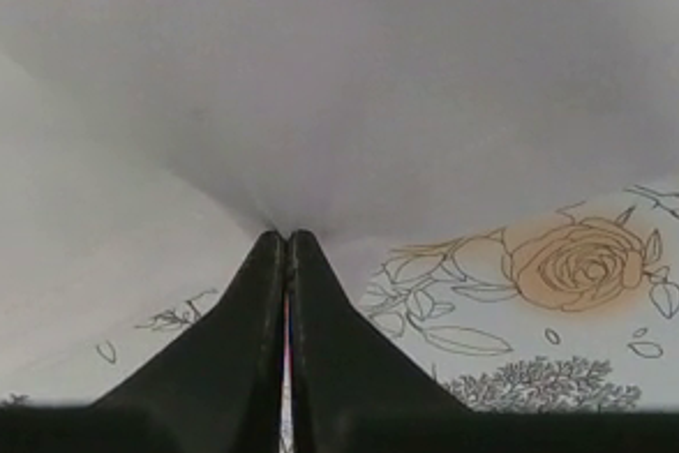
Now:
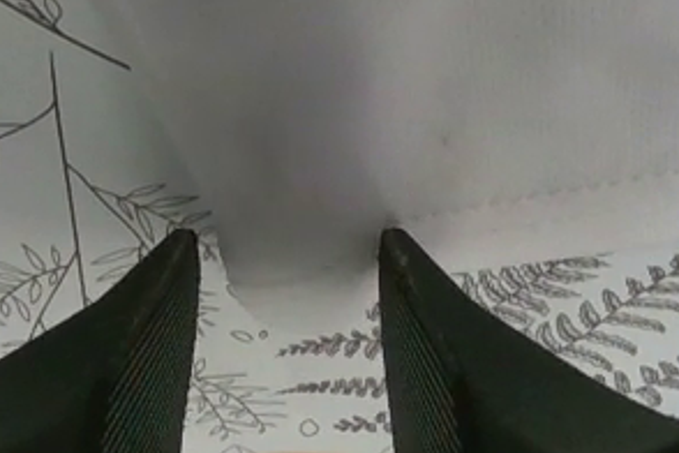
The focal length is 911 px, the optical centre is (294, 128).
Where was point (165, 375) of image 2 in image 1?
on the gripper
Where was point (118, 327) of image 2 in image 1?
on the gripper
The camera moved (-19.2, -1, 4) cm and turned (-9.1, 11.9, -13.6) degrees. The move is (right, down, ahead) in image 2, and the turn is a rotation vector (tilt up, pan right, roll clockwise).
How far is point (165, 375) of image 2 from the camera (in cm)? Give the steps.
Match in image 1: it moves with the camera, so can't triangulate
Estimated depth ~ 10.7 cm
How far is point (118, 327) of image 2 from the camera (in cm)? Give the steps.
Match in image 1: it moves with the camera, so can't triangulate
Estimated depth ~ 9.9 cm
